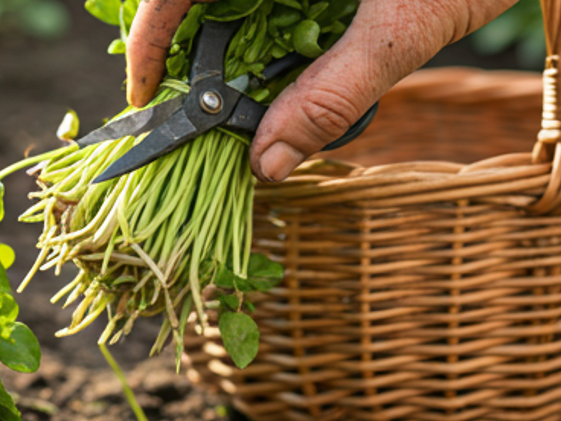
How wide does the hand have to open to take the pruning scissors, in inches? Approximately 1.6 inches.
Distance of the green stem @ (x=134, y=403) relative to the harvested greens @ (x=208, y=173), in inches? approx 4.6 inches
